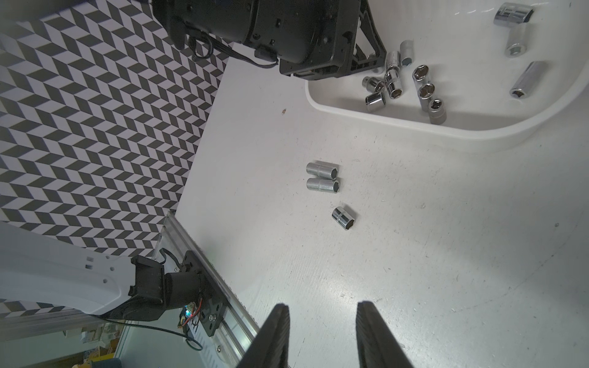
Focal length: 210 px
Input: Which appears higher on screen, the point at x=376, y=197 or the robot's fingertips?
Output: the point at x=376, y=197
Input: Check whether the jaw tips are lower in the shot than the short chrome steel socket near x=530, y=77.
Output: yes
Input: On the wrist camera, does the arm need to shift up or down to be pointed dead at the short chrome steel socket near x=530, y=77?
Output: up
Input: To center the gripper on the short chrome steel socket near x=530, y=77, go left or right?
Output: right
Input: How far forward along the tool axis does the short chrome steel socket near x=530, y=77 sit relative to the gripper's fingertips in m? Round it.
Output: 0.13 m
